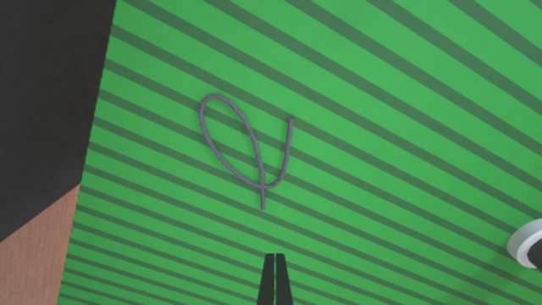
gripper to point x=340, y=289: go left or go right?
right

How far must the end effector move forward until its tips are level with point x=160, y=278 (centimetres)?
17.9 centimetres

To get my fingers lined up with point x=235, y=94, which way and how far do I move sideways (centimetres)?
left by 4.8 centimetres

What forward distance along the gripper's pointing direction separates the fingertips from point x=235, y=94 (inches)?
7.4 inches

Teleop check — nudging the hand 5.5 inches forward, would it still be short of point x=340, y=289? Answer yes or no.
yes

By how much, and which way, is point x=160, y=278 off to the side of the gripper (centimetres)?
left by 20.3 centimetres

